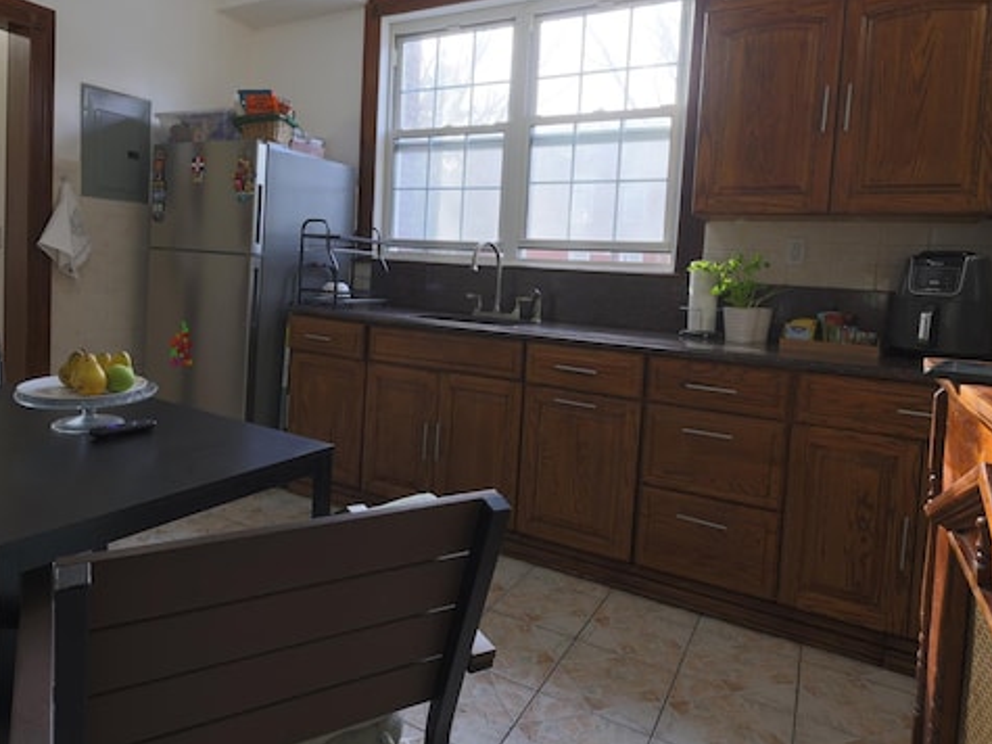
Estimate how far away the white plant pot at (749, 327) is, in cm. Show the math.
Opposite edges: (722, 323), (771, 323)
Real span ≈ 19.3 cm
Span in pixels = 771 - 722 = 49 px
Focal length ≈ 670 px
Distance = focal length · real span / span in pixels = 670 · 19.3 / 49 = 263.9 cm
